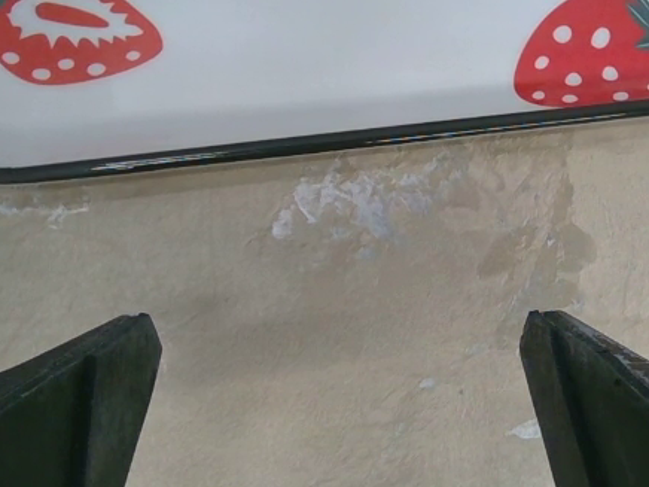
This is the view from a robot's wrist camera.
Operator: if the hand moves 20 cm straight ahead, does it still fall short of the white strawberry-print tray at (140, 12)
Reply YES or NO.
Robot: NO
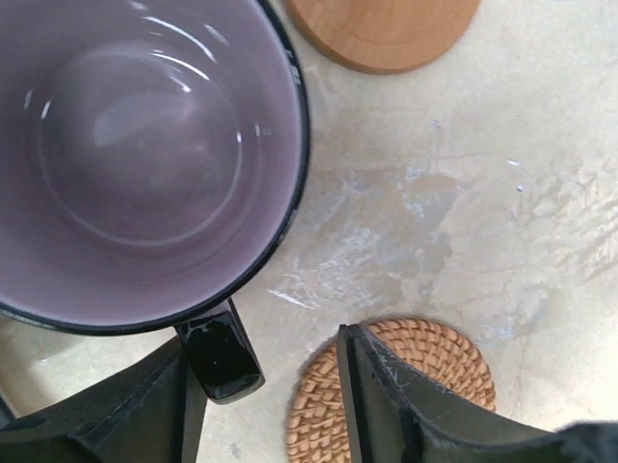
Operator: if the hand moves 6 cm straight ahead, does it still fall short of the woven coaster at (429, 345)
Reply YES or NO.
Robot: NO
